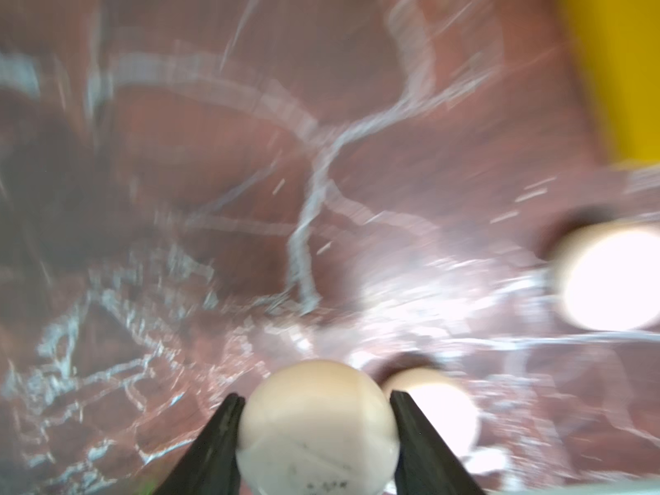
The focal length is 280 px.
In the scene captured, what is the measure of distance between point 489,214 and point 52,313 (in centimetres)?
22.9

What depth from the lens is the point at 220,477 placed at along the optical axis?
0.073 metres

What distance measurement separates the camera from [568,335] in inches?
6.21

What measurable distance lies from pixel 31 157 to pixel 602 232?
0.873 feet

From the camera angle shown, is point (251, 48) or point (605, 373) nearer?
point (251, 48)

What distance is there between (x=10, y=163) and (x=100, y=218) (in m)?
0.045

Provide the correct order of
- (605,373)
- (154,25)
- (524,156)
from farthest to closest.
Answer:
(605,373) → (524,156) → (154,25)

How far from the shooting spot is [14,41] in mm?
113

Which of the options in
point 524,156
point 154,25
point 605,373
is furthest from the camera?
point 605,373

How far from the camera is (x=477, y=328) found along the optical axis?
15.4cm

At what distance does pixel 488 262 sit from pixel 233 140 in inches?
5.46

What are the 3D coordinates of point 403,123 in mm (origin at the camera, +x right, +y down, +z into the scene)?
(34, -54, 130)

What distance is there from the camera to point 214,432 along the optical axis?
0.072 m

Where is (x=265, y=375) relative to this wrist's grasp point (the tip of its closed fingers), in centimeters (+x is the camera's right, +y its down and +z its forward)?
(-3.1, 1.7, 5.6)

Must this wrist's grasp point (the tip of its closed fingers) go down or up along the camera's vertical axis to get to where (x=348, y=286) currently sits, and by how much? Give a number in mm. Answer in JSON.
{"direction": "up", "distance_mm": 31}

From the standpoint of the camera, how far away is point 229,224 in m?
0.134

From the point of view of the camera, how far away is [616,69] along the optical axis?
0.120 meters

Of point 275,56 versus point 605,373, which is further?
point 605,373

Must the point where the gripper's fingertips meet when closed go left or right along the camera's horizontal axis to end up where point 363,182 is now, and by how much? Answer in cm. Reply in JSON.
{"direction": "right", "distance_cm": 2.1}

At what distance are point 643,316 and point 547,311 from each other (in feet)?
0.112

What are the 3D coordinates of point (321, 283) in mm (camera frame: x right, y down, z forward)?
(-5, 17, 143)

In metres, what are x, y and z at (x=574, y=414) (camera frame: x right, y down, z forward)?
(0.141, 0.091, 0.169)

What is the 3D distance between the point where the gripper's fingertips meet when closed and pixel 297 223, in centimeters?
7.4

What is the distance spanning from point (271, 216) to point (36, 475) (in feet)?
0.670

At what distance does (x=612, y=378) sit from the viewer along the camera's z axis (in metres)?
0.165

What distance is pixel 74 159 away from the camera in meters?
0.124

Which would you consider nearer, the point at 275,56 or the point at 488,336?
the point at 275,56
